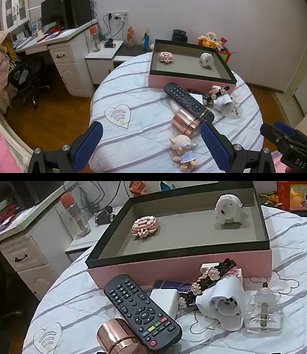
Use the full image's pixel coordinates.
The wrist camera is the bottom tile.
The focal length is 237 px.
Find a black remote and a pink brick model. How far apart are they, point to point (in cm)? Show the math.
Black remote: at (143, 312), depth ≈ 28.5 cm
Pink brick model: at (146, 227), depth ≈ 44.8 cm
Gap in the image plane ≈ 15.7 cm
Depth gap = 44.8 − 28.5 = 16.3 cm
Total distance = √(gap in the image plane² + depth gap²) = √(15.7² + 16.3²) = 22.6 cm
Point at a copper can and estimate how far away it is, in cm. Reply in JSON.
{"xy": [122, 345], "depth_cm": 25.0}
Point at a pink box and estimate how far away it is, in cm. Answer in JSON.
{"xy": [180, 264], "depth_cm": 32.4}
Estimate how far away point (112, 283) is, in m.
0.335
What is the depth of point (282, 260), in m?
0.333
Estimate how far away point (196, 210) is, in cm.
48.9
